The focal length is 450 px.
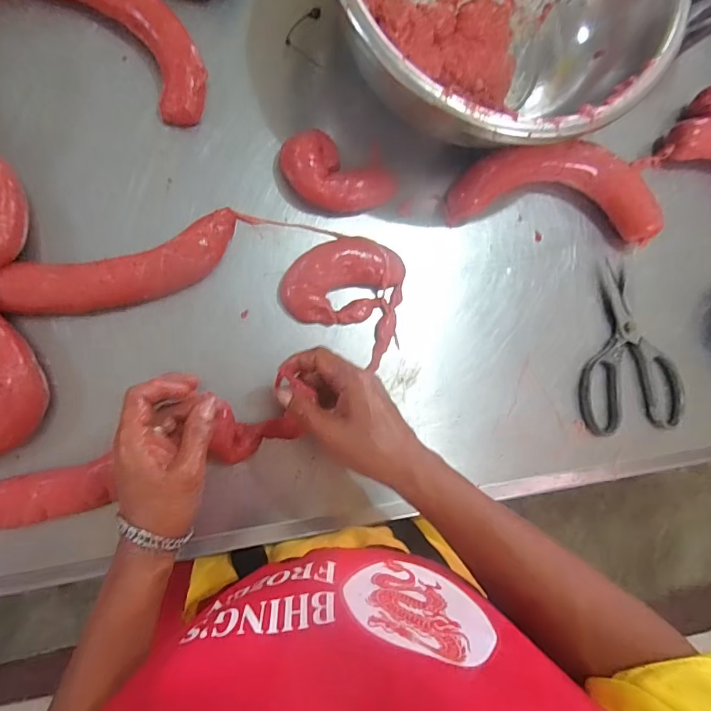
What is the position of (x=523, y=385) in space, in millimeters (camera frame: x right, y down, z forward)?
(182, 36, 530)

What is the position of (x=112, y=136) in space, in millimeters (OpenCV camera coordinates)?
(-247, -219, 433)

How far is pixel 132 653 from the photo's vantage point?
0.281 m

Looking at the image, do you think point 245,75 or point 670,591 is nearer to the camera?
point 245,75

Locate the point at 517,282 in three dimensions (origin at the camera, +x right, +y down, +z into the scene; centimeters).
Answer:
(17.8, -8.1, 54.4)

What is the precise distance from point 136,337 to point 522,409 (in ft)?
1.371

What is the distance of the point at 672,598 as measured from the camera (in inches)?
59.32

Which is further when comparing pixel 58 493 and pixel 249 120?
pixel 249 120

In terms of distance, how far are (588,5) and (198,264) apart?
19.26 inches

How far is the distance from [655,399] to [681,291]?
0.143m

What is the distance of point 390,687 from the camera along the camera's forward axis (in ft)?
0.681

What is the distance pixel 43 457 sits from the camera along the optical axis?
0.389 metres

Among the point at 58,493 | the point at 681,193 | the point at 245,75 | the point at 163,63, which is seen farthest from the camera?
the point at 681,193

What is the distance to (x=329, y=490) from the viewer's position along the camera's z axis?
46.5cm

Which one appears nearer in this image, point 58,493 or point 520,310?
point 58,493

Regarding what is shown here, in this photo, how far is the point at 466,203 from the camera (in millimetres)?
501

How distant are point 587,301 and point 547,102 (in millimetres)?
225

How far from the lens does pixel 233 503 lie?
435 millimetres

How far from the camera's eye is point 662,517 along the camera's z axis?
1507 millimetres

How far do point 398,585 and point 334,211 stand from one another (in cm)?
36.4

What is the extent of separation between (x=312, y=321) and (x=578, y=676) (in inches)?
13.92

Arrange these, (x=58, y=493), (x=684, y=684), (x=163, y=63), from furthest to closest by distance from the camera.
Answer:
(x=163, y=63) > (x=58, y=493) > (x=684, y=684)

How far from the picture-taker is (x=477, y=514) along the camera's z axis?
341mm
